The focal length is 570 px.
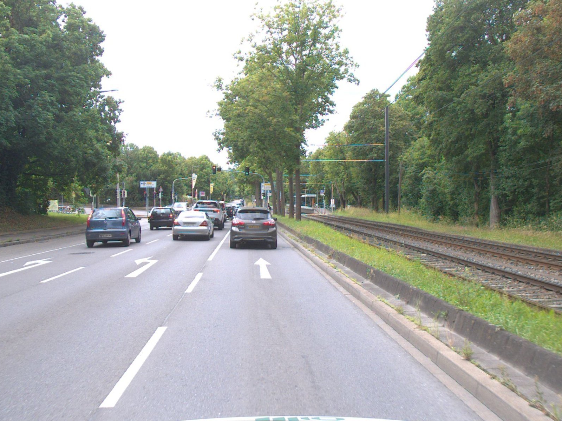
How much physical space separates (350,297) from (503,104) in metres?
24.1

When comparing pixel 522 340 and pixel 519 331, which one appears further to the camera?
pixel 519 331

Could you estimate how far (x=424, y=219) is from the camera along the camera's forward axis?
45.7m

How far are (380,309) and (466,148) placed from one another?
3184 cm

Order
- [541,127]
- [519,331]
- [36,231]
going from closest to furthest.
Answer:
[519,331] → [541,127] → [36,231]

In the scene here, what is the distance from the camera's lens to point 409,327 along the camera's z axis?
7.02 m

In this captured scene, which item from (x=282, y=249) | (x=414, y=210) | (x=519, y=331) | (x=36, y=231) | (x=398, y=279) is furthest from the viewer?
(x=414, y=210)

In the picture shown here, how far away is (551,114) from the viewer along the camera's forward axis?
2859 cm

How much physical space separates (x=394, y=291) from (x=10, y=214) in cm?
3142

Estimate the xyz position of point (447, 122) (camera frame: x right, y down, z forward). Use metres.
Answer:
(10.14, -5.12, 34.70)

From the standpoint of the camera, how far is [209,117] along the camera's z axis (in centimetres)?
3794

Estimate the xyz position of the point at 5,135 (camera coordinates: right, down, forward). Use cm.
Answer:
(-1415, -366, 2889)

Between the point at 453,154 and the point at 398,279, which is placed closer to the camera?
the point at 398,279

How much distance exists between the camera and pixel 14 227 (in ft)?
106

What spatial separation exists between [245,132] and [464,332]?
32.5m

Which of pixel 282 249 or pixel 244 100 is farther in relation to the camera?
pixel 244 100

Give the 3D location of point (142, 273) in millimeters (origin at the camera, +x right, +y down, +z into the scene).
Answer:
(-3250, 1411, 13260)

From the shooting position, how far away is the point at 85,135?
102ft

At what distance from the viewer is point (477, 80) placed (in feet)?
103

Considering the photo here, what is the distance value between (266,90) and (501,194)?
20592 millimetres

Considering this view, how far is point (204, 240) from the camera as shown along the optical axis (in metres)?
26.2

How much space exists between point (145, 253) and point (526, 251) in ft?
45.2

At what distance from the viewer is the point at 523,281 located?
13.4 meters
